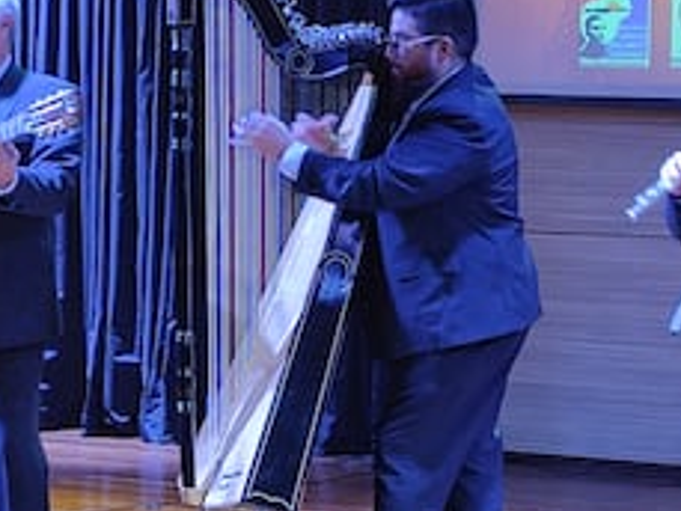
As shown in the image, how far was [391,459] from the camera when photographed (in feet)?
19.5

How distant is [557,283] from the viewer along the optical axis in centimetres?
962

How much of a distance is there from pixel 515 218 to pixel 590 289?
3.66 metres

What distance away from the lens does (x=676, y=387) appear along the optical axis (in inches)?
370

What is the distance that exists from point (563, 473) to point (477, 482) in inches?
137

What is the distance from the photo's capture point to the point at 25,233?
6.09 metres

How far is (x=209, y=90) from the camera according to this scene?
5.62 metres

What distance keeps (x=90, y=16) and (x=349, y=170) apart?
5047mm

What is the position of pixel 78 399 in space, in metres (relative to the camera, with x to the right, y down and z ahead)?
(-1.08, 0.60, 10.68)

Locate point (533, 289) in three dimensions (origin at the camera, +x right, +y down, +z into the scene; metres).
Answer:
(0.45, 0.08, 6.00)

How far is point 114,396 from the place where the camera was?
1039 centimetres

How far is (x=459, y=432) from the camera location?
5.94 m

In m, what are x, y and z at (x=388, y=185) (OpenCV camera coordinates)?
(0.11, -0.15, 5.64)

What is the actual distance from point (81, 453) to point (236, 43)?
4589mm

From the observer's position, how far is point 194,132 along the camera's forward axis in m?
5.60

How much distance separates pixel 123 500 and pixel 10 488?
2.59m

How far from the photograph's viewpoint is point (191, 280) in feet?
18.5
